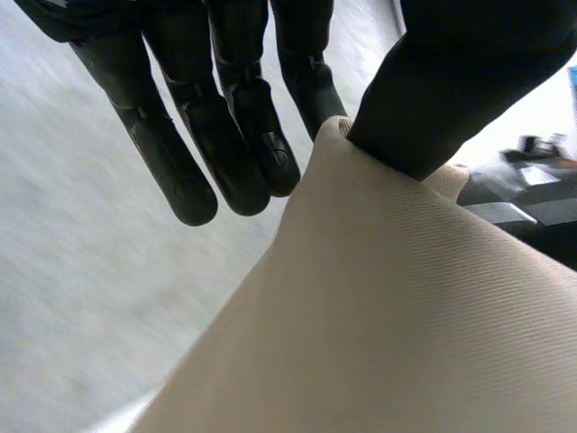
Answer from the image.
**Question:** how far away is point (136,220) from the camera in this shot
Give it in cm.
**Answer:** ~68.7 cm

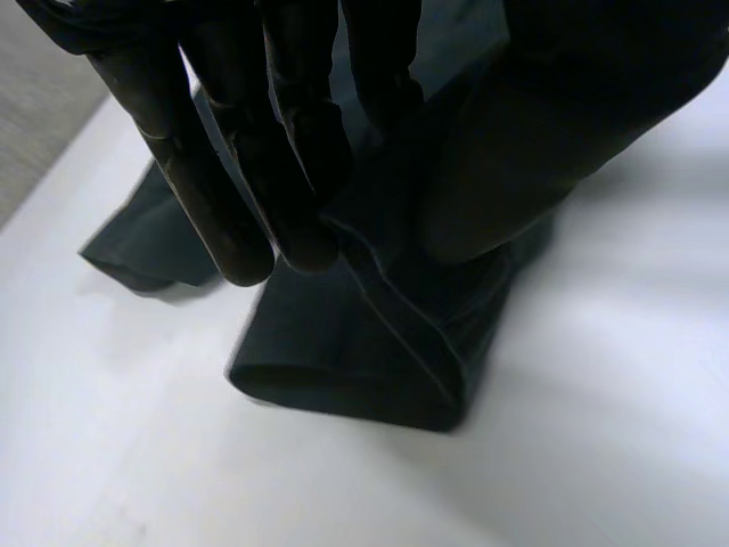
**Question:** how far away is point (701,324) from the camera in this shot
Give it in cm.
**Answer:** ~18.3 cm

